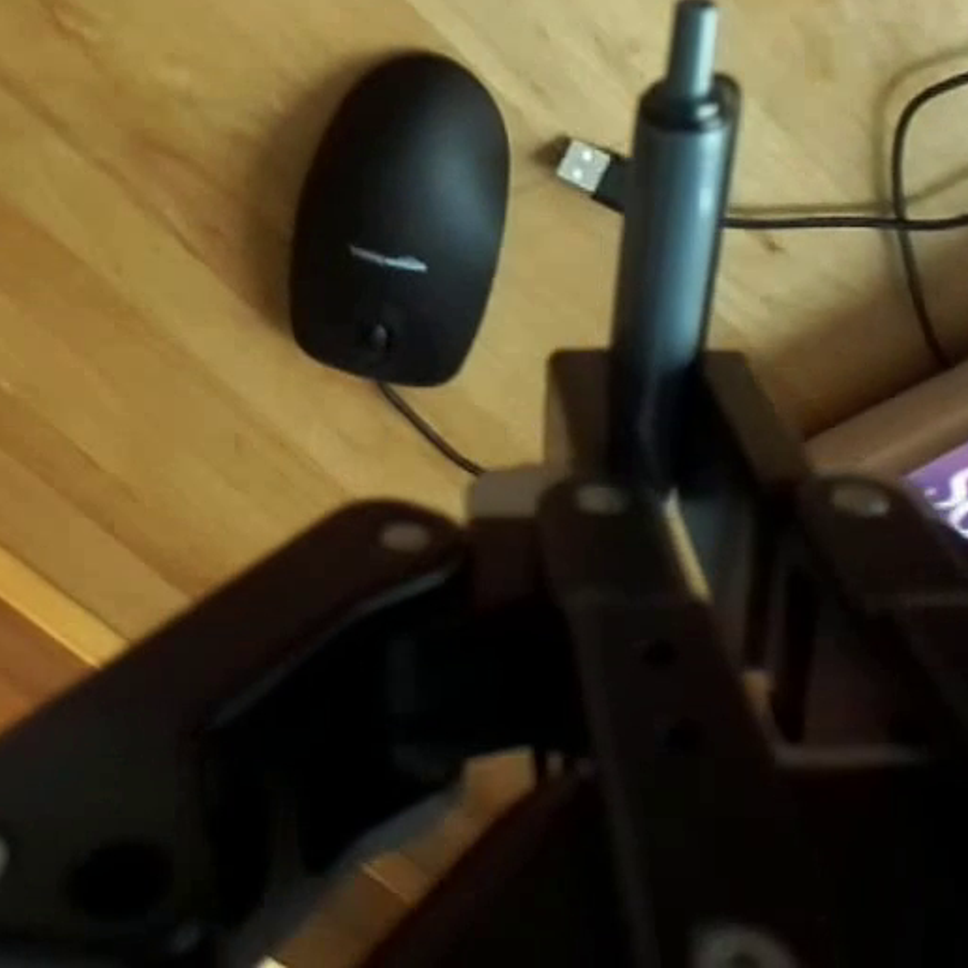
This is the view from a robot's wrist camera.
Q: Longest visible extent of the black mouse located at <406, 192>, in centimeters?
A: 10.1 cm.
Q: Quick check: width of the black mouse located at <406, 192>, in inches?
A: 2.3 in.
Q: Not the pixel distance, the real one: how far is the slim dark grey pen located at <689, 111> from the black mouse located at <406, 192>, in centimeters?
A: 23.1 cm.
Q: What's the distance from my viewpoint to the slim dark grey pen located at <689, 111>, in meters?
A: 0.151 m.
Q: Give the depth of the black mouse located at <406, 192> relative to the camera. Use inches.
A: 14.9 in.
